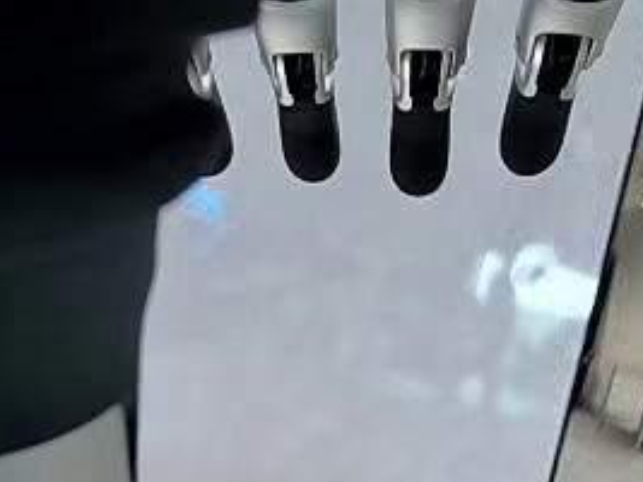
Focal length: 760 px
Query: What depth does the camera see the spot at pixel (210,153) at? Measure in m. Tell me briefly.
Result: Close to 0.067 m.
Query: Would you say the spot at pixel (528,468) is behind the spot at pixel (189,136), depth-wise, from the camera's view? Write 1 for yes and 0 for no.
Result: 1
Query: Could you estimate how far the spot at pixel (403,372) is from the camera? Measure in m. Answer in a sentence.
Result: That's 0.658 m.
Query: So how far is the spot at pixel (210,153) from the spot at pixel (403,372)? Measure in m. Answer in a sentence.
Result: I'd say 0.609 m.
Query: Compute the norm of the vector from the spot at pixel (432,468) to the spot at pixel (528,468). Measure in m. Tell me briefly.
Result: Around 0.091 m, point to point.
